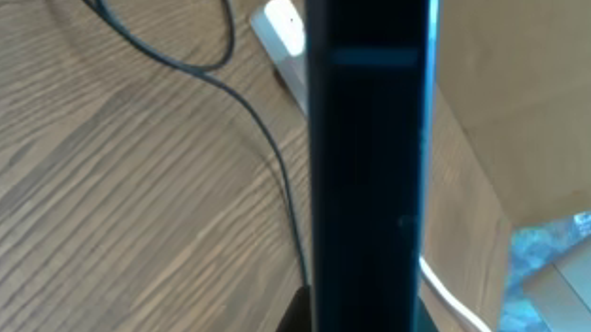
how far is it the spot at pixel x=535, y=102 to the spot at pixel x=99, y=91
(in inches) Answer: 28.9 inches
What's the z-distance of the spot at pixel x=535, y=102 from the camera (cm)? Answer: 95.4 centimeters
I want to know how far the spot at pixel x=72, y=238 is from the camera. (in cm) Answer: 39.6 centimeters
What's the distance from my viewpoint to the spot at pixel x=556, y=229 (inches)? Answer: 41.8 inches
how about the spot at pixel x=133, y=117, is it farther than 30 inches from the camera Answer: no
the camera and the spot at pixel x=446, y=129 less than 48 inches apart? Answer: yes
